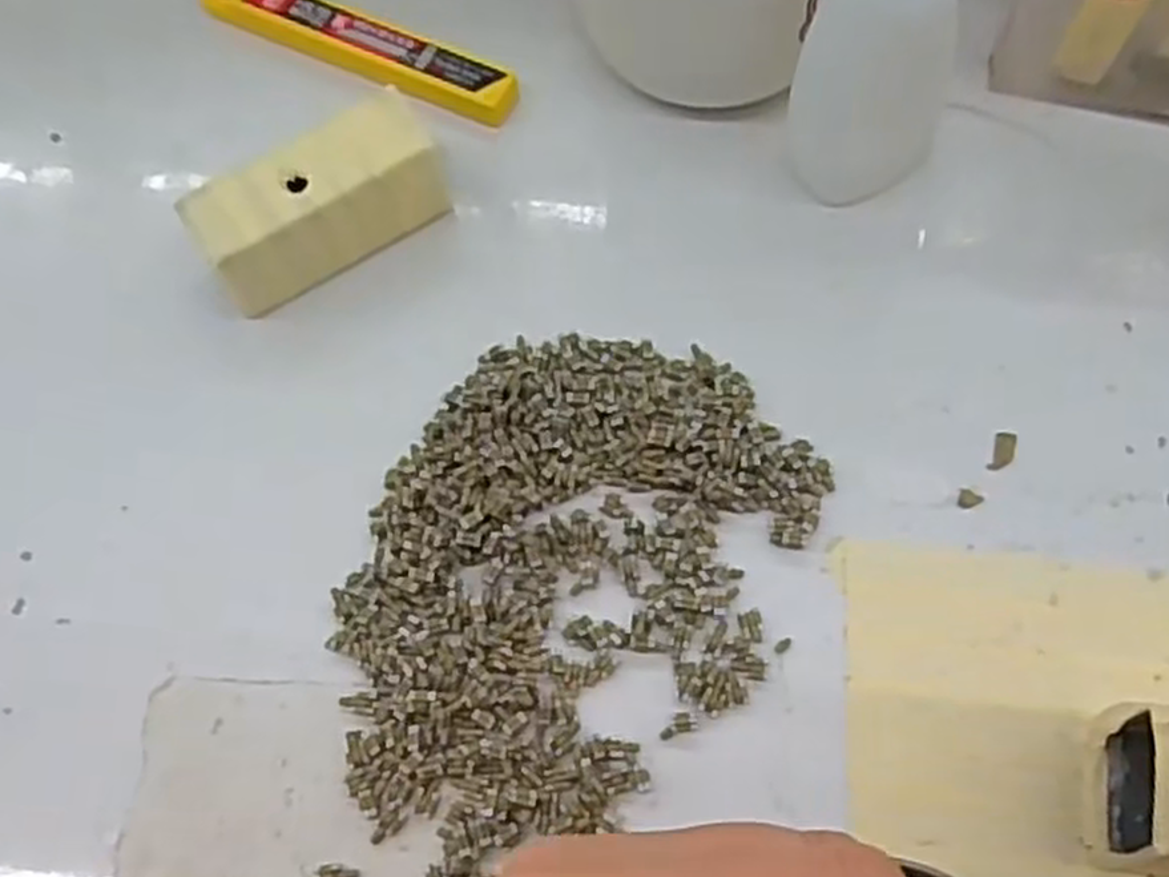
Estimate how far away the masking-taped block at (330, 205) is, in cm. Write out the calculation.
Opposite edges: (205, 261), (434, 138)
True span ≈ 7.0 cm
Span in the image = √((434 − 205)² + (261 − 138)²) = 260 px
Focal length ≈ 1040 px
Distance from the camera = focal length × true span ÷ span in the image = 1040 × 7.0 ÷ 260 = 28.0 cm
